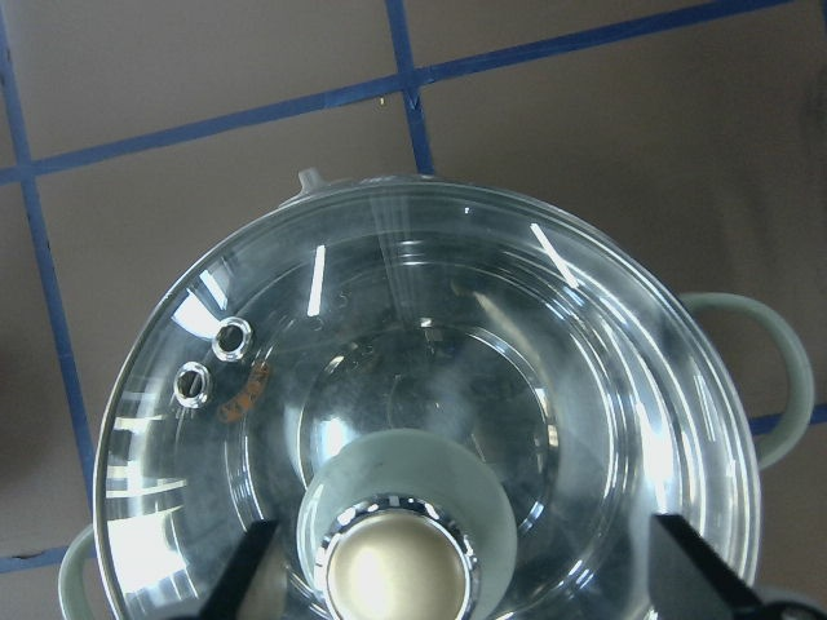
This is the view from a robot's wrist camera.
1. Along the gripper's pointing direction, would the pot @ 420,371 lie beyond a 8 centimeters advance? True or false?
True
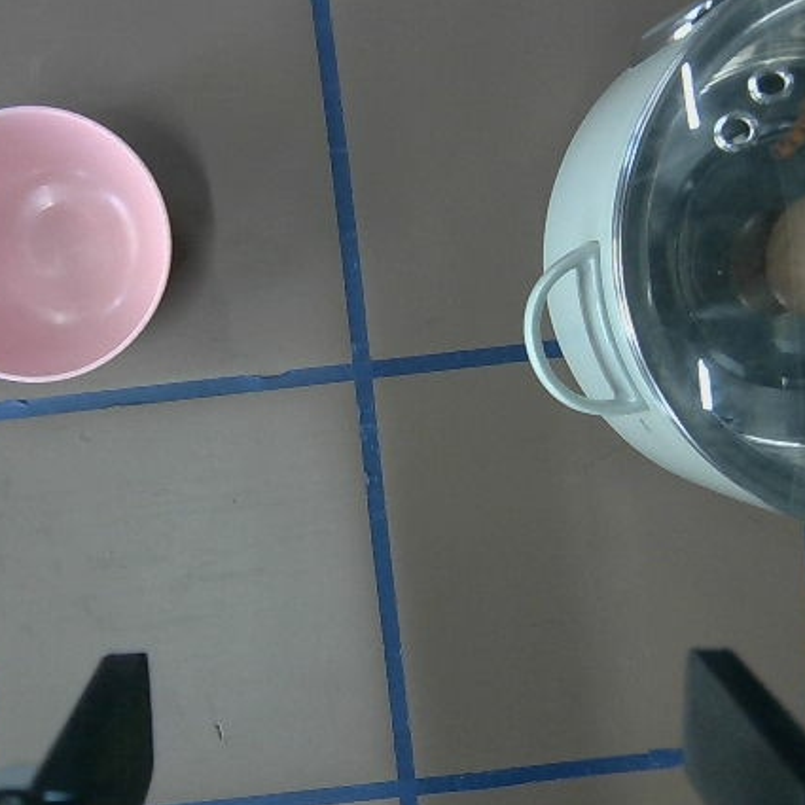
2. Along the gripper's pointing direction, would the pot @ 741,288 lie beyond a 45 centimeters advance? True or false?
False
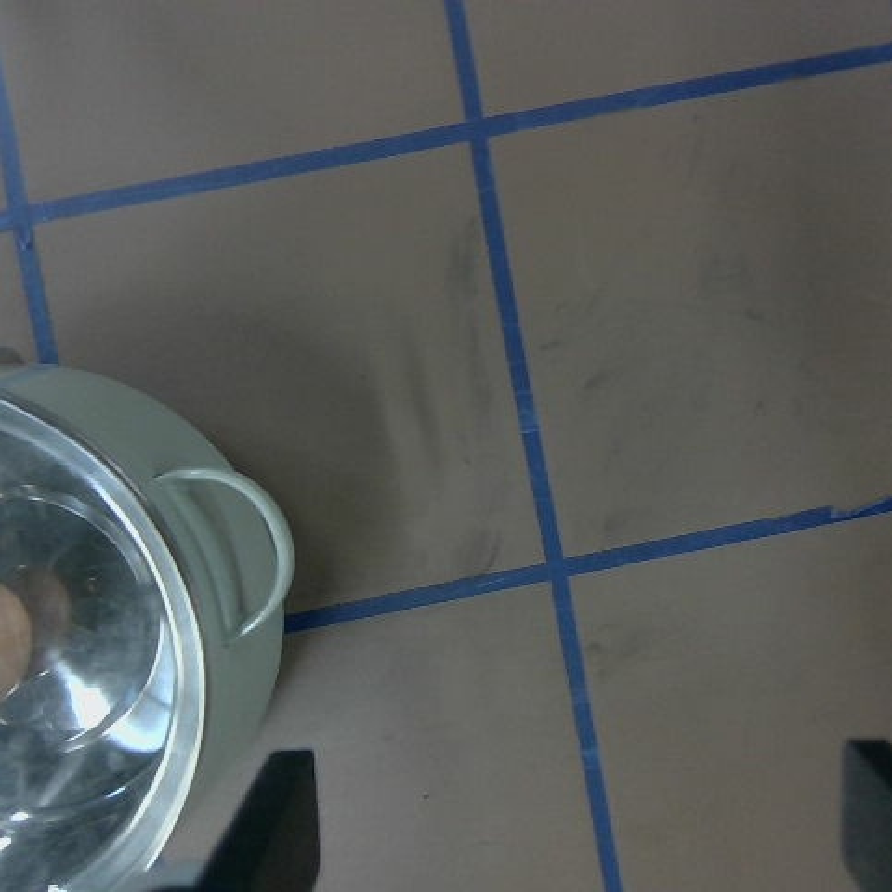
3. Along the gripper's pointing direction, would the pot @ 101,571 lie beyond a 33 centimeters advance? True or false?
False
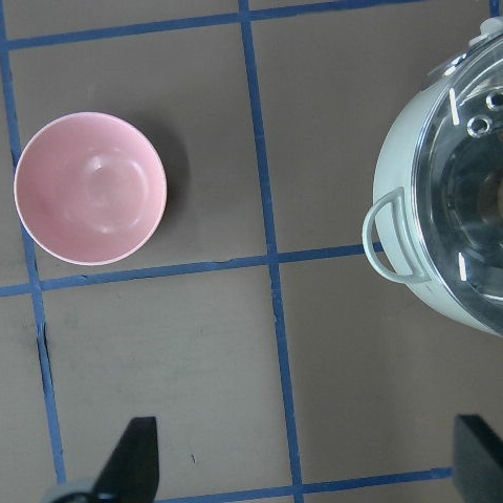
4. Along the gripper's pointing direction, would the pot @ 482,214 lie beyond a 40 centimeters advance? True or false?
False
